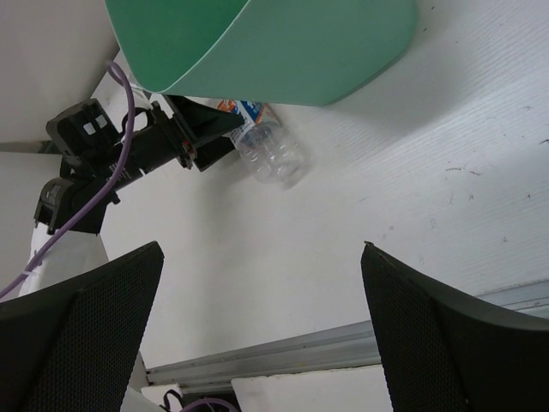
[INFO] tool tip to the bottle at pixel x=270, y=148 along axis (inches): 13.1
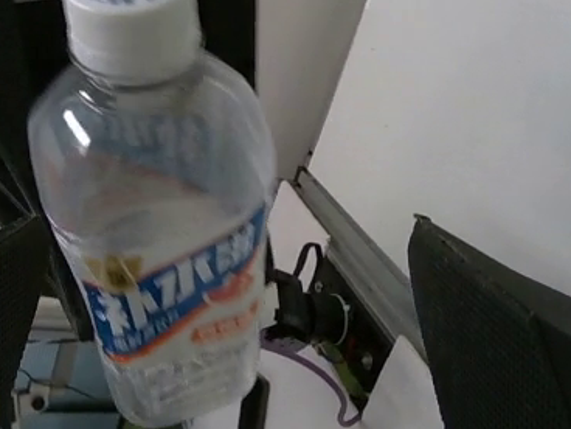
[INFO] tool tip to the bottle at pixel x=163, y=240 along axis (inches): 0.3
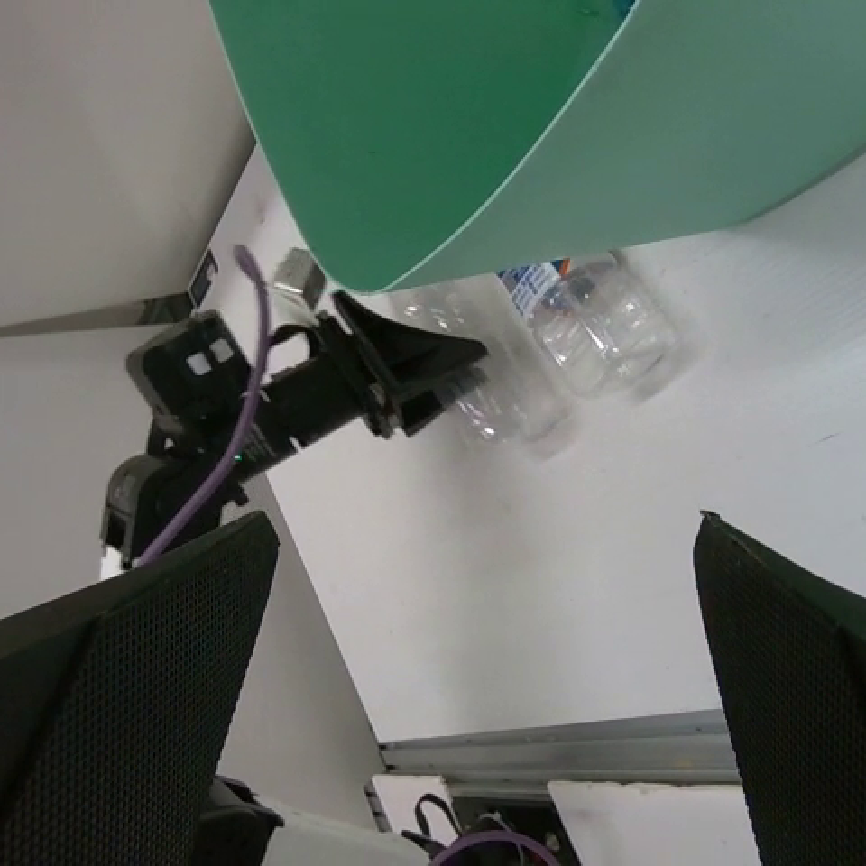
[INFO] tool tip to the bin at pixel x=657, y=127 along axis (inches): 5.3
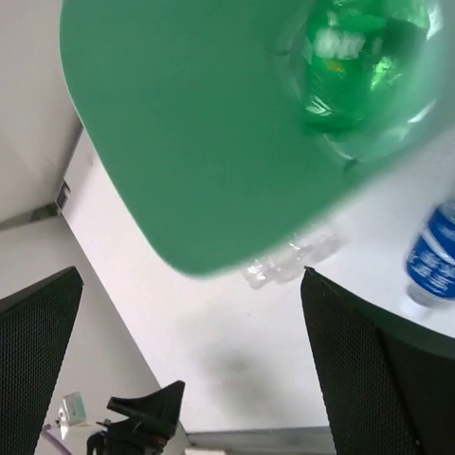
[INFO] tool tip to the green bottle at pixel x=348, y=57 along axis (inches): 9.7
